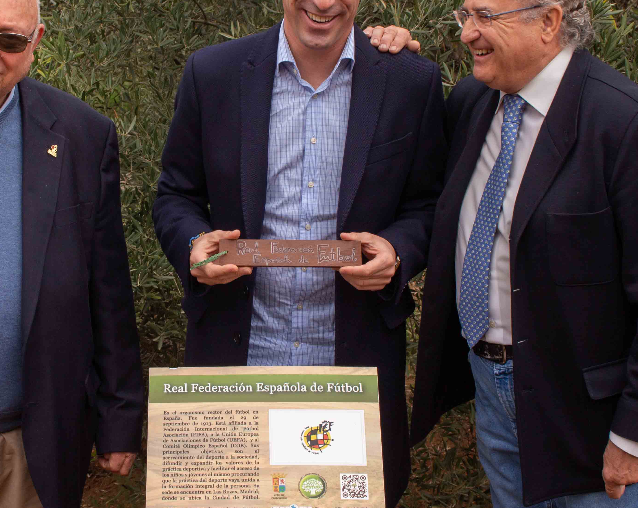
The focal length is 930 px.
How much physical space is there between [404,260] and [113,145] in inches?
43.7

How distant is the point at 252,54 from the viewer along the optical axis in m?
3.41

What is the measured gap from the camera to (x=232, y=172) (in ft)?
11.1

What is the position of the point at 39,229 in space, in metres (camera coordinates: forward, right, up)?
(2.99, -0.91, 0.08)

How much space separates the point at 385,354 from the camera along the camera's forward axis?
3437 millimetres

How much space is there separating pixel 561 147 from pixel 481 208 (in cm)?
34

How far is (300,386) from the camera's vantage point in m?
2.92

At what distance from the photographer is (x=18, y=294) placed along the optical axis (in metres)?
2.99

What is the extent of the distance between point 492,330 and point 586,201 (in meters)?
0.55

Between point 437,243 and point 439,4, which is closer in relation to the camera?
point 437,243

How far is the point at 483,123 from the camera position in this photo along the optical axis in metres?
3.28

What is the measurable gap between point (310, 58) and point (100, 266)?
106cm

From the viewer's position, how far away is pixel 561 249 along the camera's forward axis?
2.97 metres

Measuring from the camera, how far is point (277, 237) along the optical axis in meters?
3.35

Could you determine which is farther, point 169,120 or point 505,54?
point 169,120

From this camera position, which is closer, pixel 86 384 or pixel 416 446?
pixel 86 384

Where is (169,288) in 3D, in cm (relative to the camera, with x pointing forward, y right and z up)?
(442, -71, -16)

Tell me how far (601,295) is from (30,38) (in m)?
2.01

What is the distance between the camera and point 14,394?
3.06m

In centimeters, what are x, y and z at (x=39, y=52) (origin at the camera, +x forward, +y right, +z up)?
(409, -126, 91)

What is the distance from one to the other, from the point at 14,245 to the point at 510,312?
1640 millimetres
